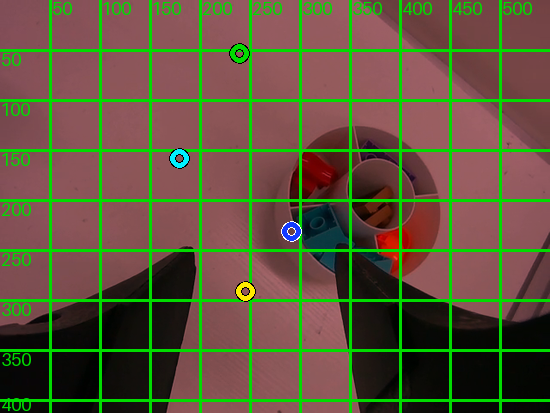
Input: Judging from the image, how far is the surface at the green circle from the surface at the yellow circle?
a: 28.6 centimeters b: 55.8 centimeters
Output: a
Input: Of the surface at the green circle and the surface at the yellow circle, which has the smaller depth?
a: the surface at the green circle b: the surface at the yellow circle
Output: b
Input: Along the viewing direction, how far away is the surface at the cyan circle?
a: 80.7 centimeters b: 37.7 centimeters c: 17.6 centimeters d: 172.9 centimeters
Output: b
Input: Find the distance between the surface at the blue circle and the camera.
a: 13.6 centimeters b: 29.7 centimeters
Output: b
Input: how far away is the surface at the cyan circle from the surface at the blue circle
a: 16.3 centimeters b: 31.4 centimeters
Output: a
